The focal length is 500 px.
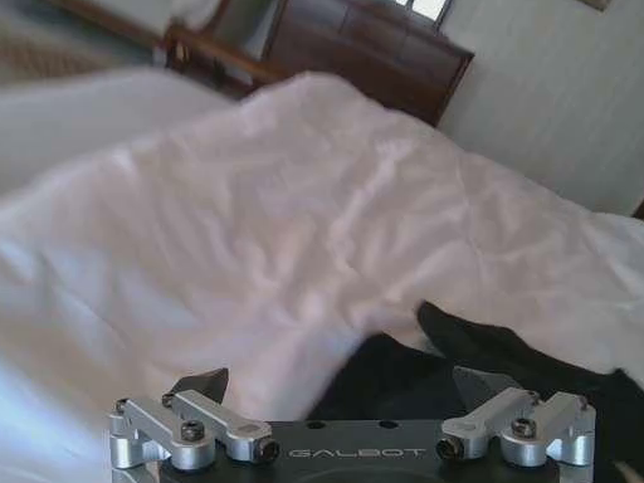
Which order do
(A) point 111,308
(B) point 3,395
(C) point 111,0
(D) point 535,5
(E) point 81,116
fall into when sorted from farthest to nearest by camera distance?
(D) point 535,5, (C) point 111,0, (E) point 81,116, (A) point 111,308, (B) point 3,395

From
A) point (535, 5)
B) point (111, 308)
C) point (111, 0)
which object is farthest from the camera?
point (535, 5)

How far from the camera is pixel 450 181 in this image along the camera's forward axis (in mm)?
1039

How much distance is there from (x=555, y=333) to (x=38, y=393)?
1.881 ft

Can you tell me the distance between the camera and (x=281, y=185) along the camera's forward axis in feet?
2.174

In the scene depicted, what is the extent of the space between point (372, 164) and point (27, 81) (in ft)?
6.248

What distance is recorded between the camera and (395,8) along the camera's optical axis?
3.183 meters

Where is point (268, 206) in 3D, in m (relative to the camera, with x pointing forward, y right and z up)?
(0.602, -0.065, 0.041)

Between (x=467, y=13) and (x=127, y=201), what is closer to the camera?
(x=127, y=201)

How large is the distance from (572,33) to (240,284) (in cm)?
338.1

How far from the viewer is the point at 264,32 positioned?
10.338ft

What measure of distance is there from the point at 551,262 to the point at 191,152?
0.644 metres

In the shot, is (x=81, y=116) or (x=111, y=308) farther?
(x=81, y=116)

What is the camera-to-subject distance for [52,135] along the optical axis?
0.908 m

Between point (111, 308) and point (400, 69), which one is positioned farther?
point (400, 69)

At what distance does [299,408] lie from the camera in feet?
1.114

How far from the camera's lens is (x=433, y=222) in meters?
0.786

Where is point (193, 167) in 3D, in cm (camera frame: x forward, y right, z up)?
(56.2, -14.5, 8.3)

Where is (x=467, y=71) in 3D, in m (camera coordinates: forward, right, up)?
(3.278, 0.940, 1.102)

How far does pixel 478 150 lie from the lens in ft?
11.322

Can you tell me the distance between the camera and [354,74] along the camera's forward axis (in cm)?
295.2

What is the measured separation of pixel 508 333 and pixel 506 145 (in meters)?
3.169

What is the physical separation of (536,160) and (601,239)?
7.917 ft
